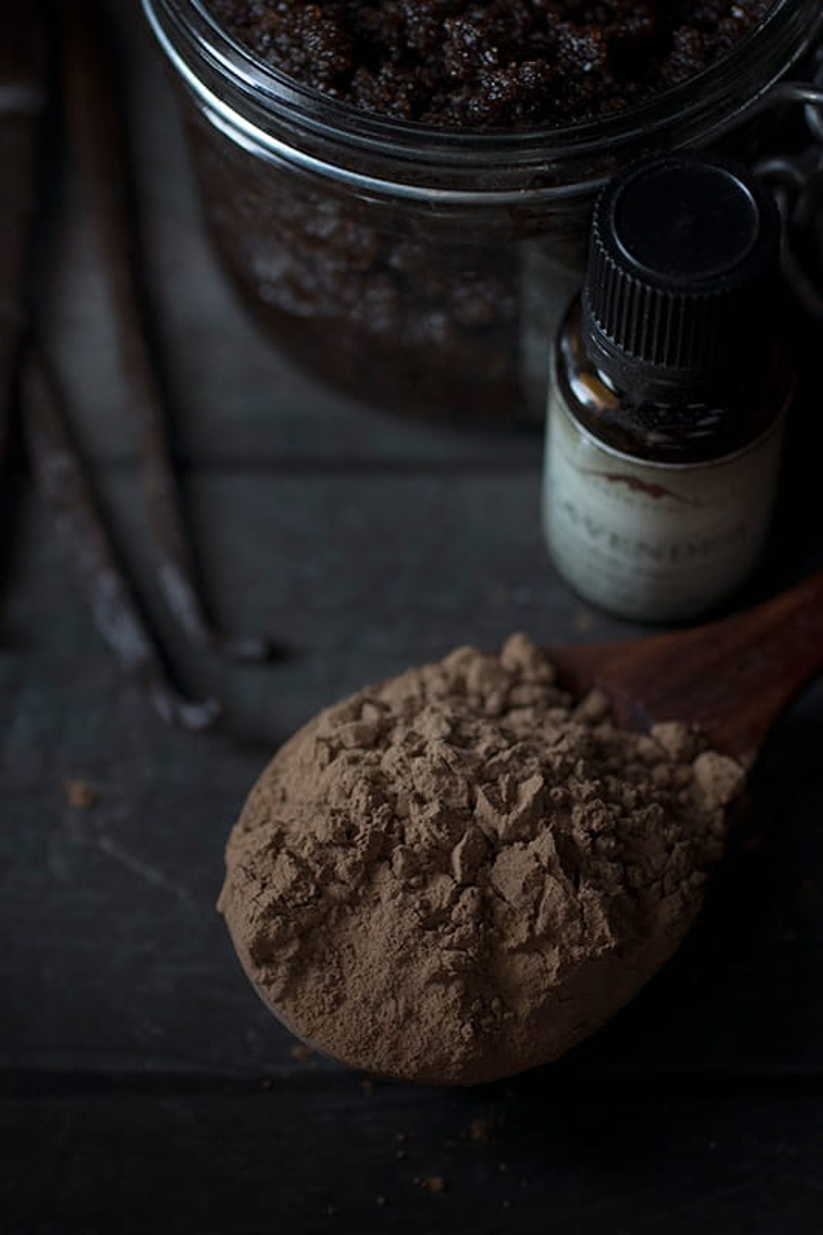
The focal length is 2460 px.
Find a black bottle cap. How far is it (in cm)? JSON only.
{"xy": [678, 275], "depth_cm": 27.7}
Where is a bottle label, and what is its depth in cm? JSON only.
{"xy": [655, 522], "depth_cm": 30.5}
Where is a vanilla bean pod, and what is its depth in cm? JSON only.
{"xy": [96, 550], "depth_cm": 33.9}
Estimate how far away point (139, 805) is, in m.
0.326
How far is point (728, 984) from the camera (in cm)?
30.8
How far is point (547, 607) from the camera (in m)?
0.337
